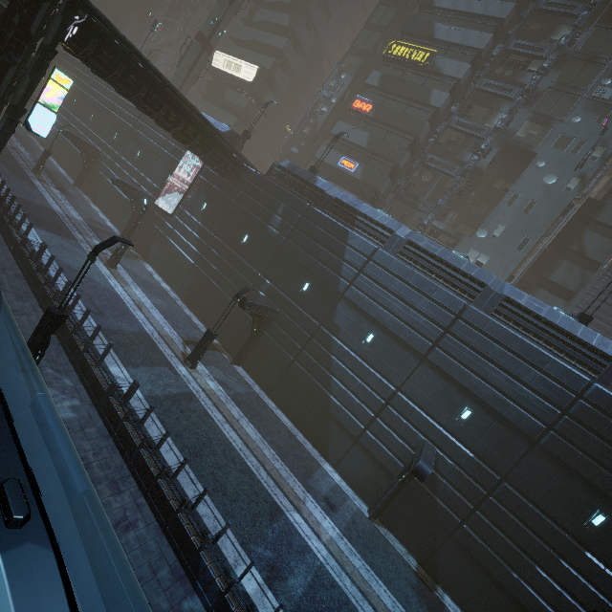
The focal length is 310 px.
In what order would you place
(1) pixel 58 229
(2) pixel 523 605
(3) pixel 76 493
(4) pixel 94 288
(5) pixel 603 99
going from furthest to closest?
(5) pixel 603 99
(1) pixel 58 229
(4) pixel 94 288
(2) pixel 523 605
(3) pixel 76 493

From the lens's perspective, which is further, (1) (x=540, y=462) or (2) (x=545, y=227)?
(2) (x=545, y=227)

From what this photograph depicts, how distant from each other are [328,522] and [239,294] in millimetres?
11758

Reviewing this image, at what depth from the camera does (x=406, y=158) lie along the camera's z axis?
29594 millimetres

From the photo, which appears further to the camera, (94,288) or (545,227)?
(545,227)

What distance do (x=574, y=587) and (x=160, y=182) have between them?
37872 mm

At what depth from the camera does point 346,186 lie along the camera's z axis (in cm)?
3155

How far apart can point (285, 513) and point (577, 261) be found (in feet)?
99.3

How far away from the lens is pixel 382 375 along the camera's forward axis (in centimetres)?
1772

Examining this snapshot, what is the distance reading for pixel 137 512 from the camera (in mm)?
8977

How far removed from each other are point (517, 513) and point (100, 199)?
42.3m

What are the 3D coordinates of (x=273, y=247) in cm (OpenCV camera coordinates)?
(-232, -426, 2219)

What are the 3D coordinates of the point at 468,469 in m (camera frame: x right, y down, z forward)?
(7.88, 7.93, 14.88)

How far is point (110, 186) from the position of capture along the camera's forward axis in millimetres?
32000

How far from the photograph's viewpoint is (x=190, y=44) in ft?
113

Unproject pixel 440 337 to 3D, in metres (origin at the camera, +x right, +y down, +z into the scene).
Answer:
(7.33, 1.70, 16.70)

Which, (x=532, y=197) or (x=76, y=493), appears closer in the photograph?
(x=76, y=493)

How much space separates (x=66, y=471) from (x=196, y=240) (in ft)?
75.7

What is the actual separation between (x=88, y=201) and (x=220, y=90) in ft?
85.7

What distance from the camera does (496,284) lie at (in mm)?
16516

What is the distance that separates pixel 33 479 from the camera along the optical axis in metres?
3.38

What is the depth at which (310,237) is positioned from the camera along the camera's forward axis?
21031 millimetres

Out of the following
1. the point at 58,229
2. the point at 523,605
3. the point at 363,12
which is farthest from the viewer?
the point at 363,12
